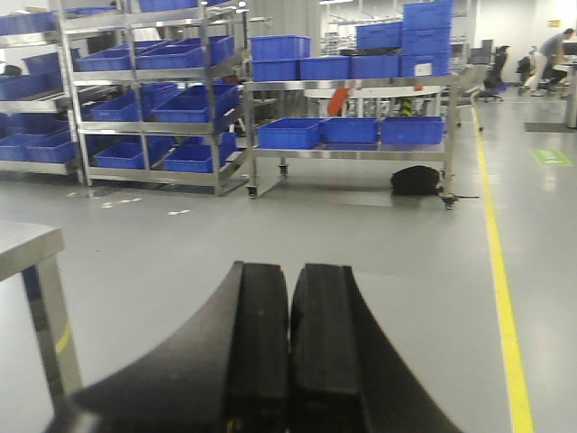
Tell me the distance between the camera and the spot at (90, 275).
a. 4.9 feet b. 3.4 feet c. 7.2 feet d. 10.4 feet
c.
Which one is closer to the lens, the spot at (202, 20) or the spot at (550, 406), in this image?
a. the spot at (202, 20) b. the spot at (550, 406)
b.
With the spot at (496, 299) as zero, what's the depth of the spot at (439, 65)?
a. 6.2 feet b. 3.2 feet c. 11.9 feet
b.
